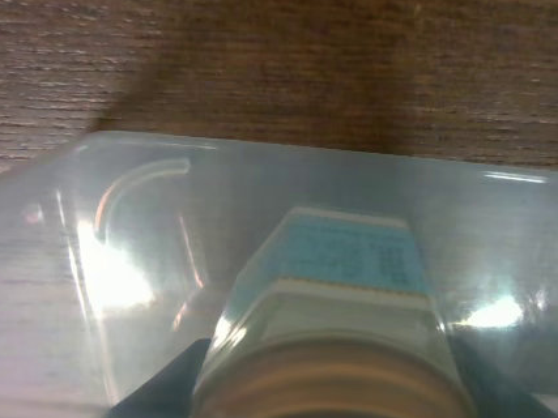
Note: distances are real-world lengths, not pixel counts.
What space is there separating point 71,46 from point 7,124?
26mm

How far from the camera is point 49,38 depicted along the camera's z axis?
9.6cm

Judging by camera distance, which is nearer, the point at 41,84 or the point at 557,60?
the point at 557,60

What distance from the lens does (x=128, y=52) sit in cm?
9.4

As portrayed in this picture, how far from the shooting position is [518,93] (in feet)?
0.275

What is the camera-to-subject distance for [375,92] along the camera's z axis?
0.291 ft

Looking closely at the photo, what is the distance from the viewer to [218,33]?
0.089 meters

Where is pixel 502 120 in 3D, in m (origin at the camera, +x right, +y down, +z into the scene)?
(0.048, -0.019, 0.087)

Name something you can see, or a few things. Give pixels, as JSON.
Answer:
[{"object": "small jar", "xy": [333, 308]}]

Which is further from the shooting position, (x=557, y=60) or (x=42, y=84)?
(x=42, y=84)

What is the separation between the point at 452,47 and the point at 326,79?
2.7 cm

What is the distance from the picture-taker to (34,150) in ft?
0.354

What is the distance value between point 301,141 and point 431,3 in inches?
1.53

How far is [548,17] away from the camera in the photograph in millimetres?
77

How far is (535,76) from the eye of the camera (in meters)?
0.082

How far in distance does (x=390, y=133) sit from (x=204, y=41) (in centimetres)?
4.4

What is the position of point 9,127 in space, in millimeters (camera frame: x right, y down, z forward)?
(-61, -19, 106)
